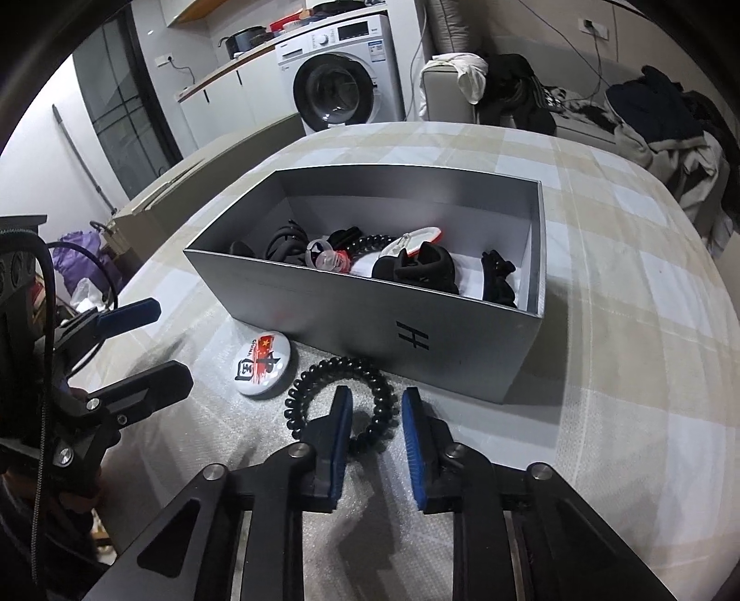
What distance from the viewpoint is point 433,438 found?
0.280 feet

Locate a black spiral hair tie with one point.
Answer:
(301, 389)

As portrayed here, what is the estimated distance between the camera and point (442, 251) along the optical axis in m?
0.12

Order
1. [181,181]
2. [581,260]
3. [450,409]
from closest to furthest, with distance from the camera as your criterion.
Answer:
[450,409], [581,260], [181,181]

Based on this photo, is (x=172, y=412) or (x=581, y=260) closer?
(x=172, y=412)

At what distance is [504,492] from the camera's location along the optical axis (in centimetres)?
6.2

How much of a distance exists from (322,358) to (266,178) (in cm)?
13.9

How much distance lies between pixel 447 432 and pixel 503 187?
0.419 ft

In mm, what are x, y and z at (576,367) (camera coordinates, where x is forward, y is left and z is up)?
(123, -104, -24)

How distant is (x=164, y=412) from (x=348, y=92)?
1.50 meters

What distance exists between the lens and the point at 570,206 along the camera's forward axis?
210 millimetres

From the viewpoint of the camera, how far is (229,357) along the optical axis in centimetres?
16.5

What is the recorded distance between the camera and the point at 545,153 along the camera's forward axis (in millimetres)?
294

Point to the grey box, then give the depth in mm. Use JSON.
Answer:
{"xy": [370, 315], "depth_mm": 106}

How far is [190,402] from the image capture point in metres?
0.15

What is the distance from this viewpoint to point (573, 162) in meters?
0.27

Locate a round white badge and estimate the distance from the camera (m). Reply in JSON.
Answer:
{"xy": [264, 365], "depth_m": 0.148}

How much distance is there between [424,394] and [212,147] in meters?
0.72

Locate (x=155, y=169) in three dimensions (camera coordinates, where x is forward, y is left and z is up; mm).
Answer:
(1463, 1734, 1176)

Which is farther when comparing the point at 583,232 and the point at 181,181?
the point at 181,181
